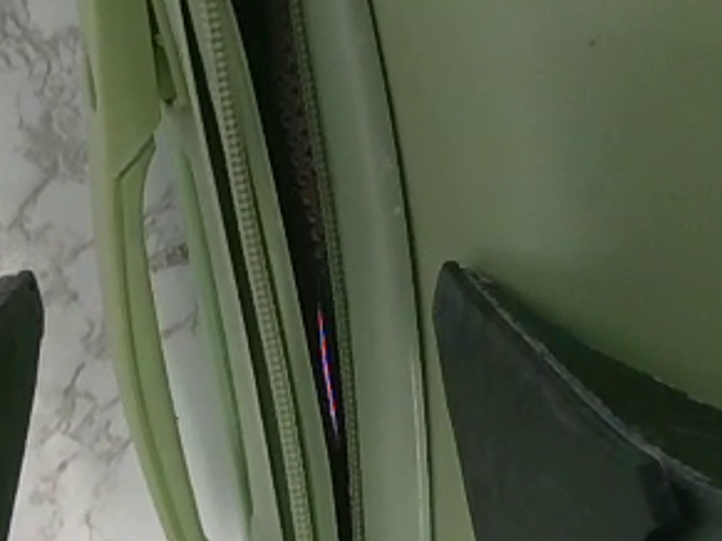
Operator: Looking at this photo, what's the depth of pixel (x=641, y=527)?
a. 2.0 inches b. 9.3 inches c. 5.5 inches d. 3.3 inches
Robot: d
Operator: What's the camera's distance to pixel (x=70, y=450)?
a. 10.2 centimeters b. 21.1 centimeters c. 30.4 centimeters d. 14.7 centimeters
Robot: c
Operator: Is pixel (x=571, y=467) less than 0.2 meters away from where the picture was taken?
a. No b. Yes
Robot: b
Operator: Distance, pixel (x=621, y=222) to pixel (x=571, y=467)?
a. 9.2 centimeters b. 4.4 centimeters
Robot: b
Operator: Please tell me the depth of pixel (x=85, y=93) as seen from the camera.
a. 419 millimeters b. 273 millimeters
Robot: b
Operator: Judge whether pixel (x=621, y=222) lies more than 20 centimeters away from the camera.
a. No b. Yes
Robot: a
